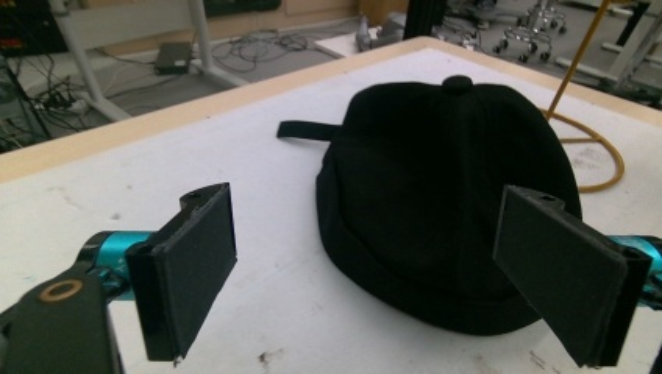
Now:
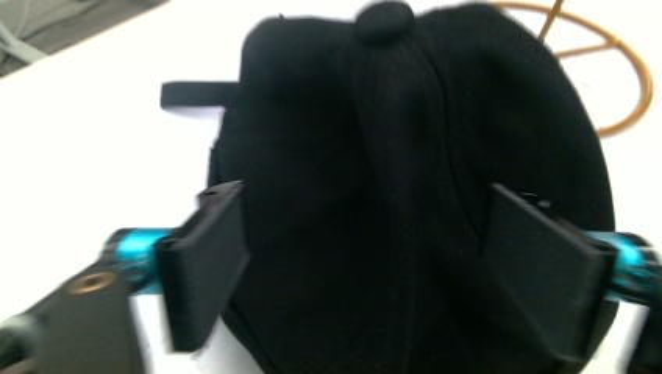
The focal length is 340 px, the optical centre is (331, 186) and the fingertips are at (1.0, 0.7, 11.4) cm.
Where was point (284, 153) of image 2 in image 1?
[380, 159]
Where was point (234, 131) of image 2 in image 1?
[344, 146]
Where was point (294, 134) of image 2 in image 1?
[387, 149]
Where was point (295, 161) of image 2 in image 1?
[387, 164]
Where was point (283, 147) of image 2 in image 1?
[378, 153]
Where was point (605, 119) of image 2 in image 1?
[588, 181]
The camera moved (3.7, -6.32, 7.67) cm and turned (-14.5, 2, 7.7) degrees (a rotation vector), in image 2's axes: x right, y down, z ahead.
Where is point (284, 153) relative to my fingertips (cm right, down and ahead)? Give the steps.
In image 1: (380, 159)
Lens distortion: small
With the camera's turn undone = (380, 159) rotated by (14.5, -2, -7.7) degrees = (360, 63)
Parallax in y = 63 − 153 = -90 px
Pixels from centre = 63 − 186 = -123 px
Depth = (focal length × move down − pixels from centre × move ahead) ÷ parallax = (340 × (-6.32) − (-123) × 7.67) ÷ (-90) = (-2148.8 − (-943.41)) ÷ (-90) = -1205.39 ÷ (-90) = 13.4 cm
Right of the camera = (x − centre x) × depth ÷ focal length = (284 − 331) × 13.4 ÷ 340 = -1.9 cm
Down from the camera = (y − centre y) × depth ÷ focal length = (153 − 186) × 13.4 ÷ 340 = -1.3 cm
From the fingertips = (right, down, depth) − fingertips = (-1.9, -1.3, 13.4) − (1.0, 0.7, 11.4) = (-2.9, -2.0, 2.0) cm
If I closed now, would that point be between the fingertips? no
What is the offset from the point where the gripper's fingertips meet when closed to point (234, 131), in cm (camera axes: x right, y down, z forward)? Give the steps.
In image 1: (344, 146)
Lens distortion: small
With the camera's turn undone = (344, 146) rotated by (14.5, -2, -7.7) degrees = (321, 54)
Parallax in x = 321 − 234 = 87 px
Pixels from centre = 321 − 331 = -10 px
Depth = (focal length × move right − pixels from centre × move ahead) ÷ parallax = (340 × 3.7 − (-10) × 7.67) ÷ 87 = (1258 − (-76.7)) ÷ 87 = 1334.7 ÷ 87 = 15.3 cm
Right of the camera = (x − centre x) × depth ÷ focal length = (234 − 331) × 15.3 ÷ 340 = -4.4 cm
Down from the camera = (y − centre y) × depth ÷ focal length = (131 − 186) × 15.3 ÷ 340 = -2.5 cm
From the fingertips = (right, down, depth) − fingertips = (-4.4, -2.5, 15.3) − (1.0, 0.7, 11.4) = (-5.4, -3.2, 3.9) cm
If I closed now, would that point be between the fingertips? no
